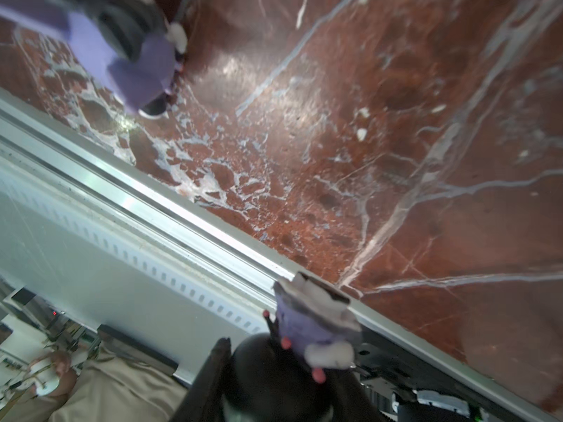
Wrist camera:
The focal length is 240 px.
- closer one? the point at <235, 361> / the point at <132, 198>
Options: the point at <132, 198> | the point at <235, 361>
- the point at <235, 361>
- closer one? the point at <411, 304> / the point at <186, 18>
Options: the point at <186, 18> | the point at <411, 304>
- the point at <186, 18>
- closer one? the point at <544, 173> / the point at <425, 325>
Options: the point at <425, 325> | the point at <544, 173>
- the point at <544, 173>
- Any idea how far the point at <186, 18> is from the point at <544, 173>?
Options: 241 mm | 151 mm
- 151 mm
- How far off is the point at <235, 361> from the point at <366, 208>?
Options: 186 mm | 130 mm | 267 mm | 91 mm
- 91 mm
- Find the distance between the point at <366, 208> and the camera.
Options: 127 mm | 230 mm
- 127 mm
